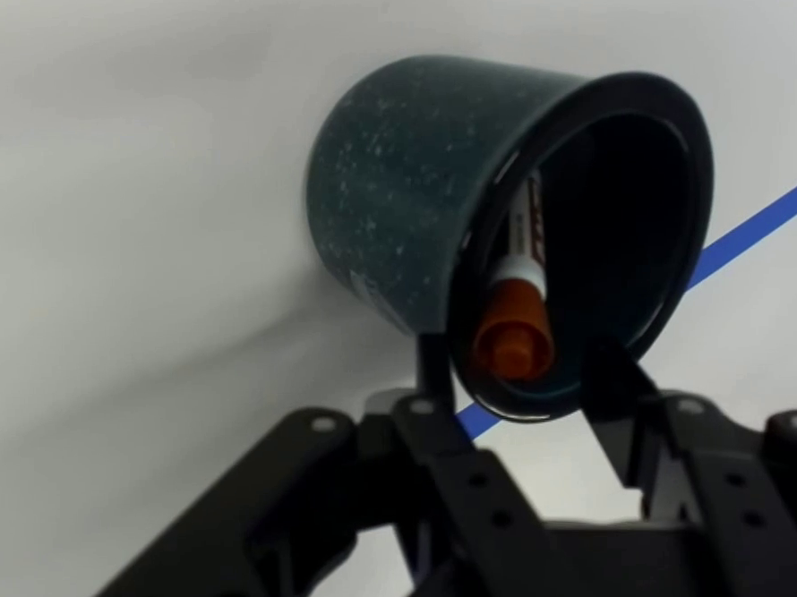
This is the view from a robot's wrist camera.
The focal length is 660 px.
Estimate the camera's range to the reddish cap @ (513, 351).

approx. 157 millimetres

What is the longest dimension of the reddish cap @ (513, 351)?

approx. 26 millimetres

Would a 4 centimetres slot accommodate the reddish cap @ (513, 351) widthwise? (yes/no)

yes

